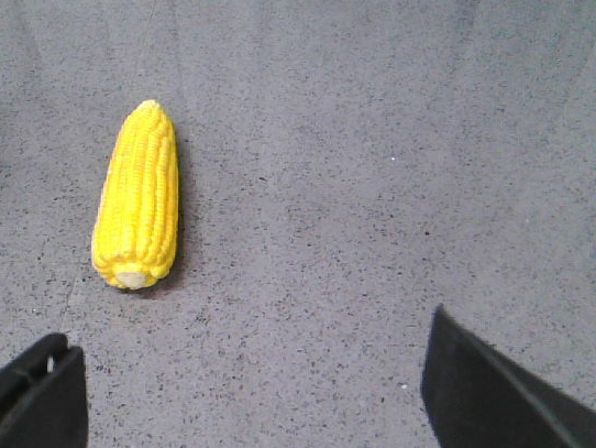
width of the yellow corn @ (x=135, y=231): 2in
